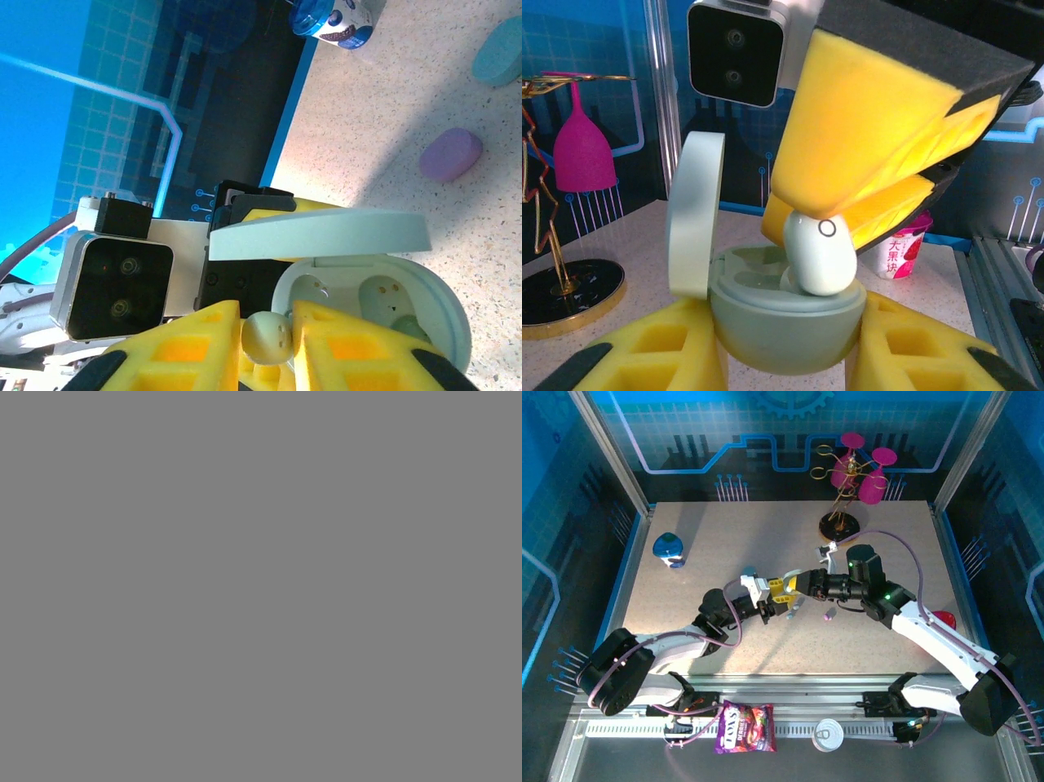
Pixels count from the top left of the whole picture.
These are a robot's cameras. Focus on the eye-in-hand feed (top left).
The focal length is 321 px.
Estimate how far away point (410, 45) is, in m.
0.423
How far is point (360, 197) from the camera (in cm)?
44.8
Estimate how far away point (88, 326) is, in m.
0.126
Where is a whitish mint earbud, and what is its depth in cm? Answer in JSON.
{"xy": [266, 337], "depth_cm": 8.4}
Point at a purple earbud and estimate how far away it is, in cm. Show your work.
Location: (450, 154)
Opposite edges: (434, 140), (465, 171)
Span in pixels = sqrt((465 - 434)**2 + (171 - 140)**2) = 44 px
Actual span ~ 4.4 cm
Depth = focal length * actual span / span in pixels = 321 * 4.4 / 44 = 32.1 cm
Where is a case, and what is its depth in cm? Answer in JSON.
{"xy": [444, 305], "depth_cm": 7.6}
